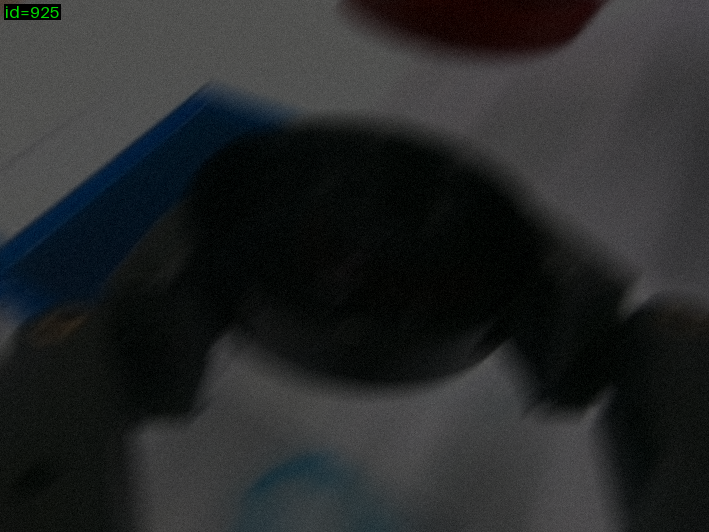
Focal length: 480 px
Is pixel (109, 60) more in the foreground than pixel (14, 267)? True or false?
False

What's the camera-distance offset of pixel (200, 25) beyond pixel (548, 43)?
23.2 cm

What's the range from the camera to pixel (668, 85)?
24.4 cm

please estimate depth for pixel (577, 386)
6.9 cm

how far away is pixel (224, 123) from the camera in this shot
22.1 cm

